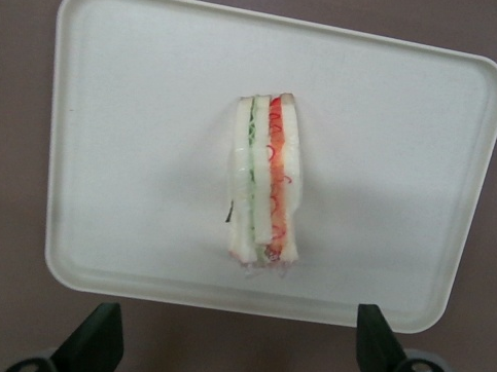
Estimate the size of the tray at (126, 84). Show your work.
True span ≈ 38.8 cm
Opposite edges: (51, 129), (475, 210)
Span in pixels = sqrt((475 - 51)^2 + (210 - 129)^2) = 432 px
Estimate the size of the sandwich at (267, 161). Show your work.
True span ≈ 14.4 cm
Opposite edges: (261, 265), (271, 96)
Span in pixels = sqrt((271 - 261)^2 + (265 - 96)^2) = 169 px
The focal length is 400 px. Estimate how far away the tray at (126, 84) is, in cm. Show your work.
Distance = focal length * true span / span in pixels = 400 * 38.8 / 432 = 35.9 cm
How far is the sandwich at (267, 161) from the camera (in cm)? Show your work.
Distance = focal length * true span / span in pixels = 400 * 14.4 / 169 = 34.1 cm
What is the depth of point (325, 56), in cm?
33.7
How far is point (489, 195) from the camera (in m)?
0.372
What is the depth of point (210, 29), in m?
0.328
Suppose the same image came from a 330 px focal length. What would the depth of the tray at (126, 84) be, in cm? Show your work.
Distance = focal length * true span / span in pixels = 330 * 38.8 / 432 = 29.6 cm
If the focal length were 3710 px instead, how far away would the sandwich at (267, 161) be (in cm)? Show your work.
Distance = focal length * true span / span in pixels = 3710 * 14.4 / 169 = 316.1 cm
